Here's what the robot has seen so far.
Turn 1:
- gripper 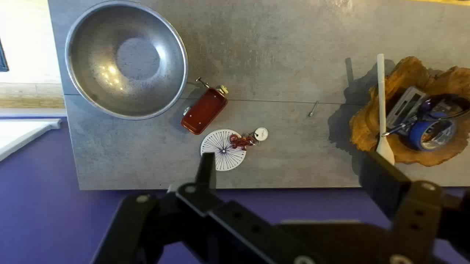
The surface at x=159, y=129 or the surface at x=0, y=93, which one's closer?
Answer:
The surface at x=159, y=129.
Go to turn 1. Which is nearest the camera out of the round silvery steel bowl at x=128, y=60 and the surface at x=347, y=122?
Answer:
The round silvery steel bowl at x=128, y=60.
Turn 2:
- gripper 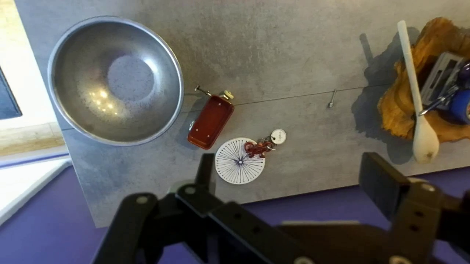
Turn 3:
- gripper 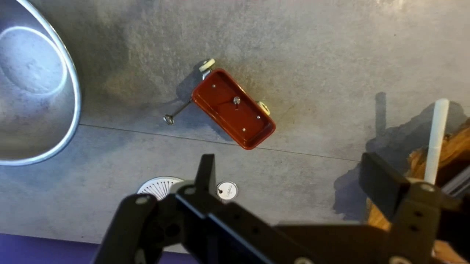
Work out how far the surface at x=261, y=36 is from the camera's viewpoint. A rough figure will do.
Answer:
31cm.
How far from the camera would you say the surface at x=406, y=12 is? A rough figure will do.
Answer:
30cm.
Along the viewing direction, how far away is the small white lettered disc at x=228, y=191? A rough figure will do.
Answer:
40cm.
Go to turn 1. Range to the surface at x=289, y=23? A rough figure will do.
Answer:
54cm.
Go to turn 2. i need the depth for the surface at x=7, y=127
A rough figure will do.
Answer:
142cm.
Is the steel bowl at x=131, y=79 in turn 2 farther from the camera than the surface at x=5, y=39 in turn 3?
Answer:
Yep.
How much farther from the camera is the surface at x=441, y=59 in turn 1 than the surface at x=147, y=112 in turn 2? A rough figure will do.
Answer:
10cm.
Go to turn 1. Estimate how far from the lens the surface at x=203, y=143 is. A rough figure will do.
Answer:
60cm.
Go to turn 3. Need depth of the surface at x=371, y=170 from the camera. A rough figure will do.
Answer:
15cm.
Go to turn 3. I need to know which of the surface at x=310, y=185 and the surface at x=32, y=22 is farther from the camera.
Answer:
The surface at x=310, y=185.
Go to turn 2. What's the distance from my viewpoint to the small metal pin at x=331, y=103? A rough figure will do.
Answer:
54cm.
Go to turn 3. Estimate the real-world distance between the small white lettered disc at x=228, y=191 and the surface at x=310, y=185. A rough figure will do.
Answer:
12cm.
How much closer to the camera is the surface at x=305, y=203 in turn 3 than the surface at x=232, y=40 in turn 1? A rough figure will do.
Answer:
12cm.
